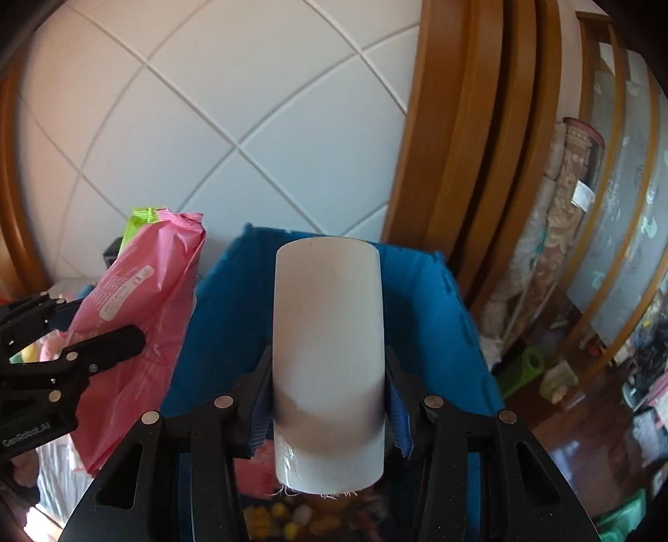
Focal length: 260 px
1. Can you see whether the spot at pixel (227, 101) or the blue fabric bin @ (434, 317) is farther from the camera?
the spot at pixel (227, 101)
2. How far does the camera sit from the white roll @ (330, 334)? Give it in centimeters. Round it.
9 cm
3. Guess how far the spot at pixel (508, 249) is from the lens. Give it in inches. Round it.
29 in
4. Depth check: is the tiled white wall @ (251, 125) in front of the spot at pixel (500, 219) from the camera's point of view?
yes
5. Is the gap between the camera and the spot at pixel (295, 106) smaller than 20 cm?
no
